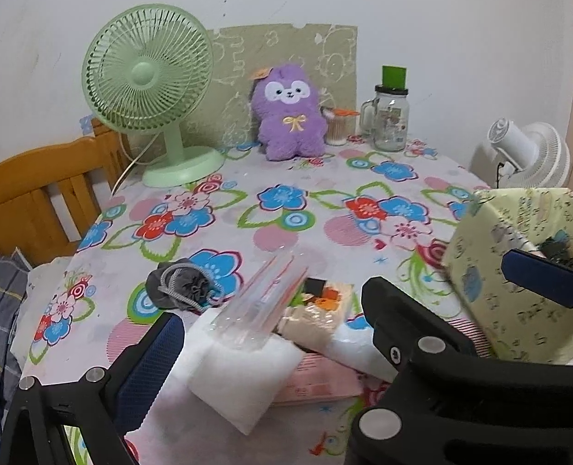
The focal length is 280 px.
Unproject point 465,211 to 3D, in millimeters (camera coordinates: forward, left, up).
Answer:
(215, -158, 19)

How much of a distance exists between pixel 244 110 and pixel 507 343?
636 mm

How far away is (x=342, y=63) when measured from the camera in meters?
0.571

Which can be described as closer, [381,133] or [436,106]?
[381,133]

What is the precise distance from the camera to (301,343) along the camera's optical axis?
0.614 ft

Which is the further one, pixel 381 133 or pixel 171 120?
pixel 381 133

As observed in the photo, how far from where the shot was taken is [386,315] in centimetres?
8.3

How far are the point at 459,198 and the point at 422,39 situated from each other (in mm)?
478

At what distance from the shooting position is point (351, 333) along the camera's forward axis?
18.1 centimetres

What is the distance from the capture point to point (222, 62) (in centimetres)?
53.0

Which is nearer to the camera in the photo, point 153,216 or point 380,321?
point 380,321

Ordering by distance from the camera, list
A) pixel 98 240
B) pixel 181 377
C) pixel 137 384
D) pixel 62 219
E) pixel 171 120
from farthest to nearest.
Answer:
1. pixel 62 219
2. pixel 171 120
3. pixel 98 240
4. pixel 181 377
5. pixel 137 384

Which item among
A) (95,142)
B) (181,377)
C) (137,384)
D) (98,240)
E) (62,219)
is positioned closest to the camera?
(137,384)

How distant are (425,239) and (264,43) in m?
0.521

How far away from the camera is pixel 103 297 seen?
0.261 m

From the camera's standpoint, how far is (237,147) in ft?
2.042

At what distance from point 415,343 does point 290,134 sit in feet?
1.638

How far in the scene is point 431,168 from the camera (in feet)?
1.608

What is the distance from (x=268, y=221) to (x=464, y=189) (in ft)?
1.110

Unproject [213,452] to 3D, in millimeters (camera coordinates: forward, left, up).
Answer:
(142, 51, -147)

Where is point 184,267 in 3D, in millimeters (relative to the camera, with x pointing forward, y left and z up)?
(239, 90, -31)

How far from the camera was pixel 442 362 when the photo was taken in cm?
5.2

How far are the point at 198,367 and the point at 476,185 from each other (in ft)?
1.686
